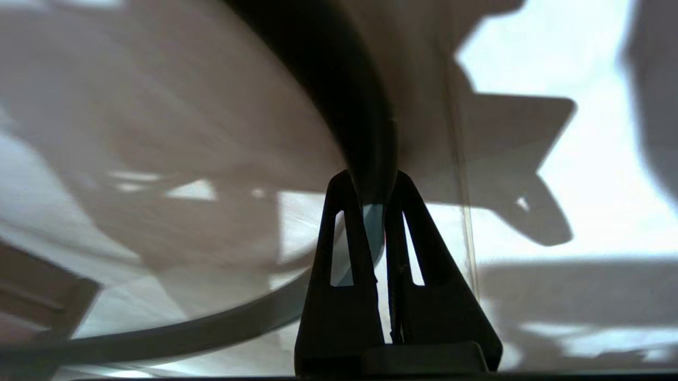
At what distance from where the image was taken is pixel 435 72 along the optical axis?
5.24 inches

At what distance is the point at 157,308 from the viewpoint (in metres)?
0.34

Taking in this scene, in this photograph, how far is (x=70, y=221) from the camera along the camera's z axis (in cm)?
24.9

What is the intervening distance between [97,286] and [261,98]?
10.70 inches

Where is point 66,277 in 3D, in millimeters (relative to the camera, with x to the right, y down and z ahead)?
(-230, 74, 290)

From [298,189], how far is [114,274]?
212 millimetres

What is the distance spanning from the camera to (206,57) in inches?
5.62

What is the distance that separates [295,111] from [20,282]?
269 millimetres

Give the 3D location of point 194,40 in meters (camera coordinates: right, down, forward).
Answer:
(-0.057, -0.059, 0.137)

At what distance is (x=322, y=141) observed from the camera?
16.8 centimetres

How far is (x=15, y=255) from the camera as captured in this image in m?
0.26

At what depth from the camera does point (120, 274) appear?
0.973 ft

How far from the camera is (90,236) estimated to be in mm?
260

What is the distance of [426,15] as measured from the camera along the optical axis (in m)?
0.12

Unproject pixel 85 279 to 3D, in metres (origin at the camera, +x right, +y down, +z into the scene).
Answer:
(-0.222, 0.078, 0.302)

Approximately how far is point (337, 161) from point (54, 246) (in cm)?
25.1
